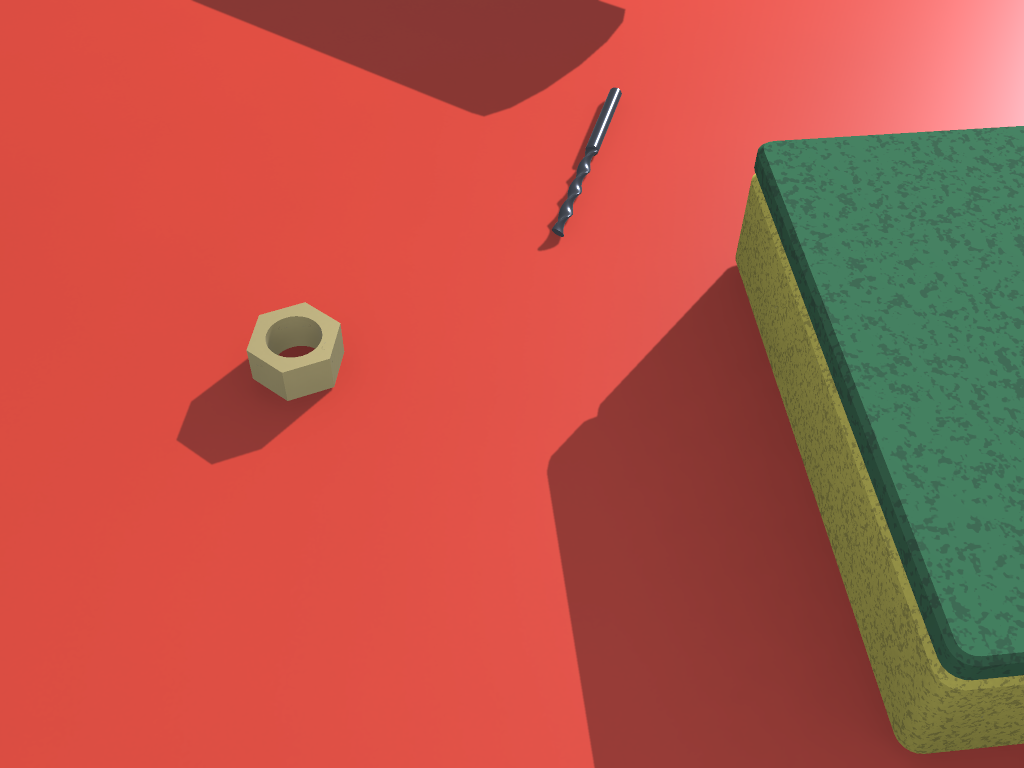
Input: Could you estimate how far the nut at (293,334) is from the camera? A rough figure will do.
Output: 9in.
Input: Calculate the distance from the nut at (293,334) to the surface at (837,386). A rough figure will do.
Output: 4in.
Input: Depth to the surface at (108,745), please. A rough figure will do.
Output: 7in.
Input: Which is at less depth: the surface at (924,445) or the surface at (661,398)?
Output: The surface at (924,445).
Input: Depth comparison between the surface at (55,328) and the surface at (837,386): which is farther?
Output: The surface at (55,328).
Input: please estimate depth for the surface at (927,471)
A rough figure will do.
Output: 7in.
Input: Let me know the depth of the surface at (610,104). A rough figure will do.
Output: 11in.
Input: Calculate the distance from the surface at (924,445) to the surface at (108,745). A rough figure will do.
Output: 5in.
